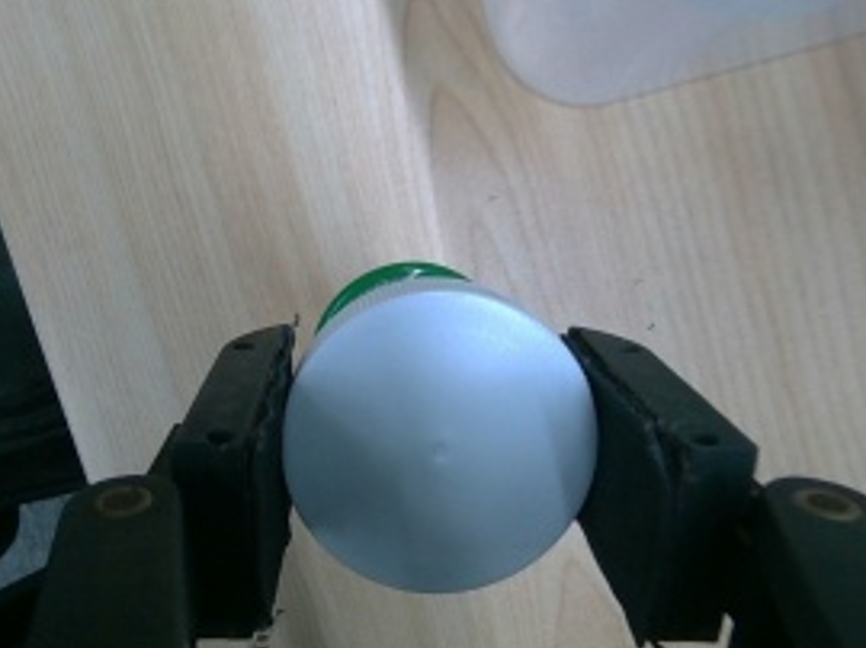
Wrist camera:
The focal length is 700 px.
Prompt: How wide does the hand have to open to take the small round container located at <441, 409> in centimetres? Number only.
Response: 4.0

Prompt: How far back from the lens is the small round container located at <441, 409> in centimetres? Number only.
Response: 8.5

